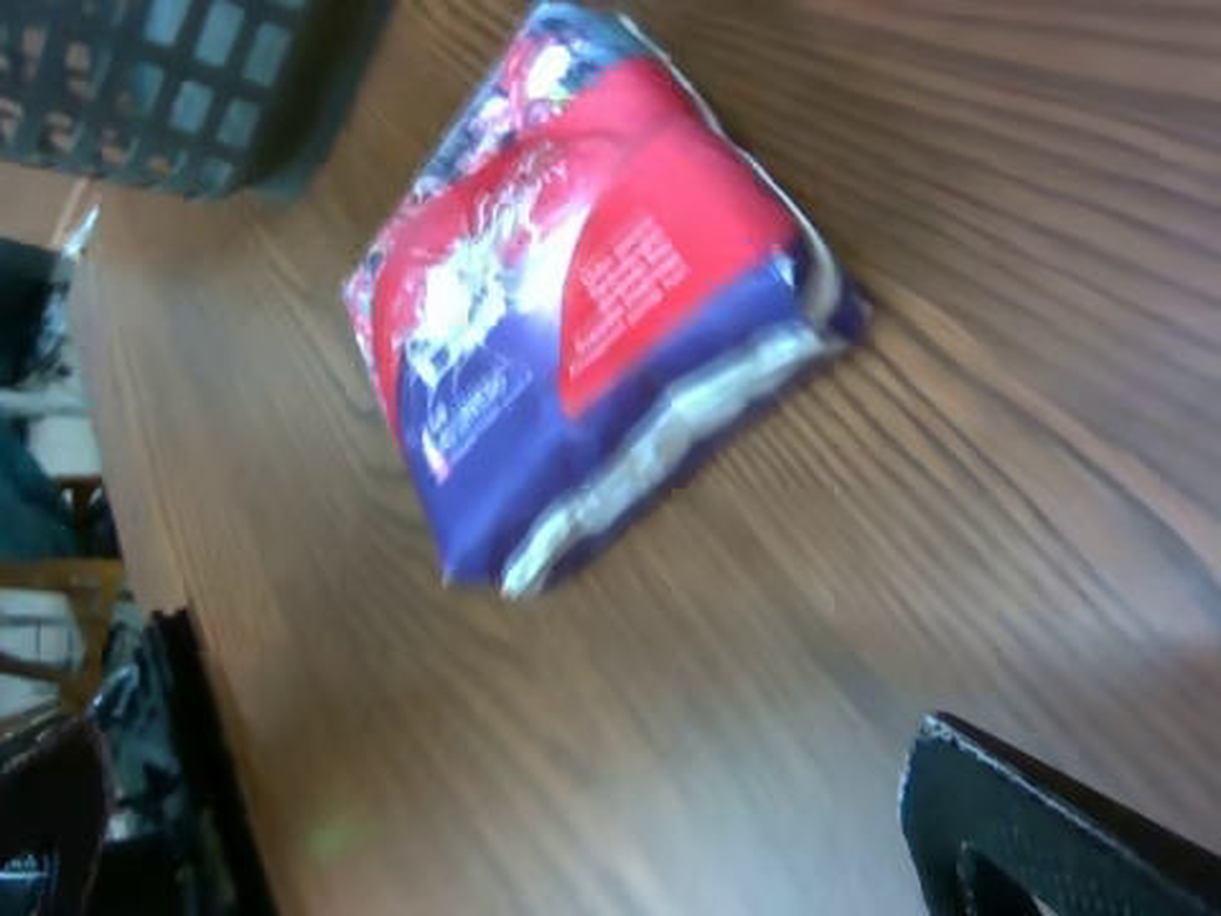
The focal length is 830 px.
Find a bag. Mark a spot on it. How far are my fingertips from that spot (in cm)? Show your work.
Where the fingertips would meet: at (499, 757), depth ≈ 9.5 cm
Bag: at (596, 288), depth ≈ 19.4 cm
Forward = object depth − fingertip depth = 19.4 − 9.5 = 9.9 cm
Right of the fingertips ≈ 2.3 cm
Down from the fingertips ≈ -7.4 cm
Distance = √(forward² + right² + down²) = √(9.9² + 2.3² + (-7.4)²) = 12.6 cm
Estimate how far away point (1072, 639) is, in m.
0.172
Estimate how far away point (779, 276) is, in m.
0.169
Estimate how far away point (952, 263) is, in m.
0.198
